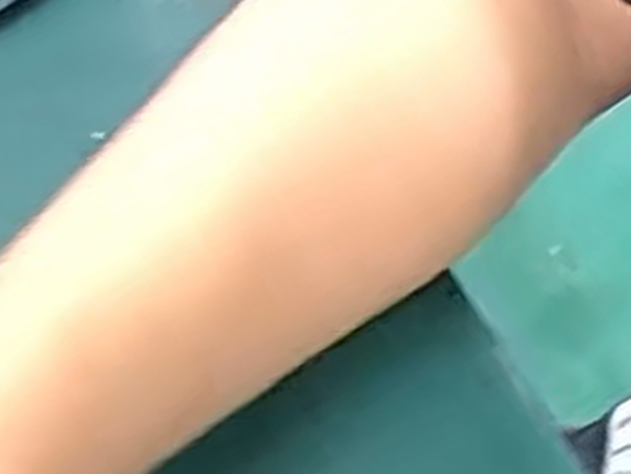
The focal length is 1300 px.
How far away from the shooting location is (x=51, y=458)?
0.233m

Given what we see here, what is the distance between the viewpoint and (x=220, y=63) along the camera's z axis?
31.4 cm

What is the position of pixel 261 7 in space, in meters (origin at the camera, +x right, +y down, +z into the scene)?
(-0.014, -0.058, 0.325)

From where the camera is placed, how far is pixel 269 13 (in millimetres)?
324

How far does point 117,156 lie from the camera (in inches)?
11.48

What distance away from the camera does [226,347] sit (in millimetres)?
278

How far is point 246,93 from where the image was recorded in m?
0.304

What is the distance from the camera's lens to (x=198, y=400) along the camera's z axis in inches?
10.89

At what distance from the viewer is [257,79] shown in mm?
306

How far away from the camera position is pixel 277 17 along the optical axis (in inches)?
12.71
